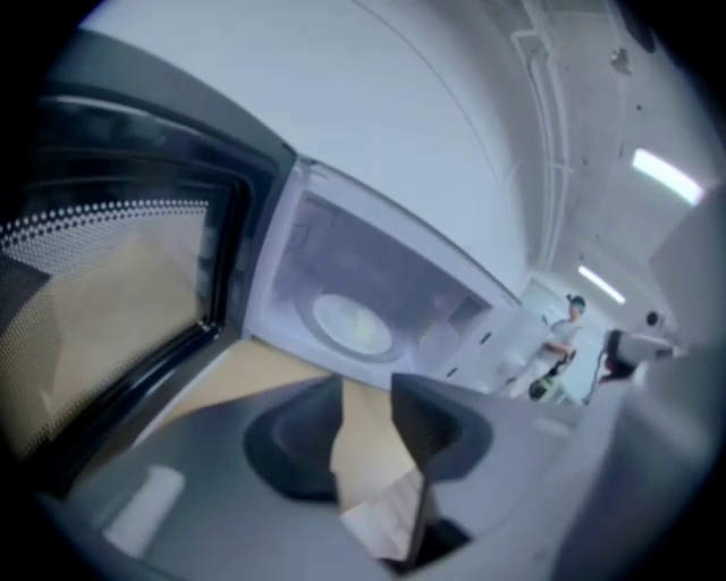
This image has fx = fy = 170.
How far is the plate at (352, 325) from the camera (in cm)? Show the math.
Physical size ≈ 15.3 cm
Edges: (312, 306), (390, 345)
Apparent size = sqrt((390 - 312)^2 + (345 - 306)^2) = 87 px
Depth = focal length * physical size / apparent size = 170 * 15.3 / 87 = 29.9 cm
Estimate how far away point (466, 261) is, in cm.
17.6
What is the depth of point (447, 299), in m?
0.304
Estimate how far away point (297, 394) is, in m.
0.067
